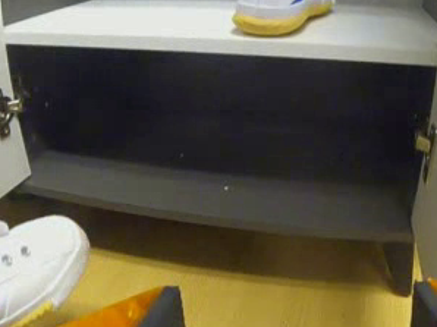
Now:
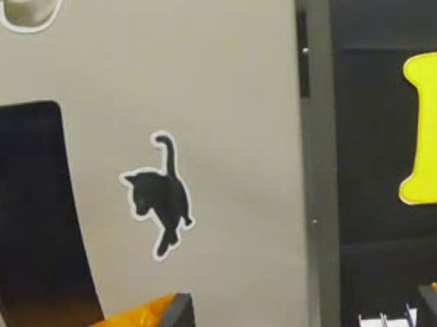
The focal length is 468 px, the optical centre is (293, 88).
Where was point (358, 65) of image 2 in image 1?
out of view
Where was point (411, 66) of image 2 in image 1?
out of view
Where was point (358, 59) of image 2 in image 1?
out of view
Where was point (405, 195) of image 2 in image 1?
out of view
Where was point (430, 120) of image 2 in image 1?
out of view
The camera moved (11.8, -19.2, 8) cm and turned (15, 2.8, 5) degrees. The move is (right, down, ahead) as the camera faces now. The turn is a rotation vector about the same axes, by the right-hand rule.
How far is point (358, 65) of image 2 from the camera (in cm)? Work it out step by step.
Match in image 1: out of view, so can't triangulate
Depth ~ 75.8 cm
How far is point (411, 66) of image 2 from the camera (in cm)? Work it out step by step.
Match in image 1: out of view, so can't triangulate
Depth ~ 76.6 cm
